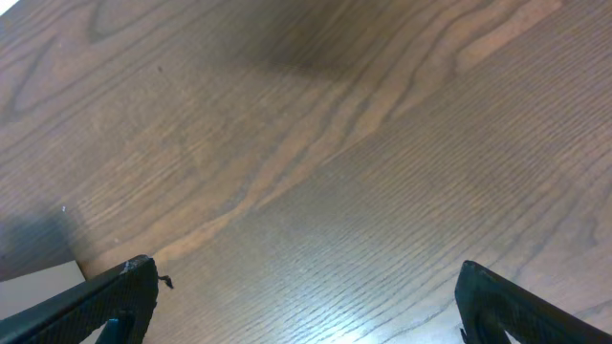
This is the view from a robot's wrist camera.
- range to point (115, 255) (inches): 13
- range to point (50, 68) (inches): 13
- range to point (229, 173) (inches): 12
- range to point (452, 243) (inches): 11
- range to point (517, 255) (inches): 10
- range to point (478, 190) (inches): 11
